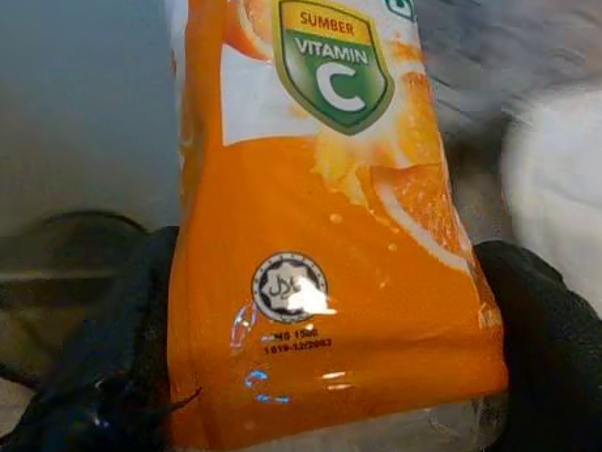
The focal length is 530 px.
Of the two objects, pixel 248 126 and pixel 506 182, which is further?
pixel 506 182

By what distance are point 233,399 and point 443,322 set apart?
0.093 feet

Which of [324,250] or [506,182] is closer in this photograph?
[324,250]

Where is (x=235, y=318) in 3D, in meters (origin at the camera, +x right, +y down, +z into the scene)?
(-0.008, 0.011, 0.065)

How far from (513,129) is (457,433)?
1.118 feet

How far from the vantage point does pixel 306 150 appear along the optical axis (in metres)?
0.074

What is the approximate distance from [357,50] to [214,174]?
0.032 metres

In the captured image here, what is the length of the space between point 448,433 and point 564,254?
294 mm

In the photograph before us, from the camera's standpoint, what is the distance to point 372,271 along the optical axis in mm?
69

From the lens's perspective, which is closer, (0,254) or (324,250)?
(324,250)

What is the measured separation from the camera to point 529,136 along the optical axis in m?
0.367

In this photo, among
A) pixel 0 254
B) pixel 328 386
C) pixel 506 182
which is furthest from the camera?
pixel 0 254

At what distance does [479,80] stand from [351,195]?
32.6 cm

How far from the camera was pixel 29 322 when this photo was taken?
0.861 m

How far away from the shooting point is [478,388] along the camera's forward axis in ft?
0.229

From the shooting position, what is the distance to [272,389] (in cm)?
6.3

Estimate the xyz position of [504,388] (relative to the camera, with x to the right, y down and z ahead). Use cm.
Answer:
(2.8, 2.2, 7.3)

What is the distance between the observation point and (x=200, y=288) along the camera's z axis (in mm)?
68

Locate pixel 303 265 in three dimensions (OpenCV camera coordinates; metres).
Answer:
(0.000, 0.005, 0.067)

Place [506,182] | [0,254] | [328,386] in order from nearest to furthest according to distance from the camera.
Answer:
[328,386]
[506,182]
[0,254]

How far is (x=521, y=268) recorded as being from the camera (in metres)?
0.082

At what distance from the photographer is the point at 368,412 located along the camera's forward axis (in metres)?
0.066
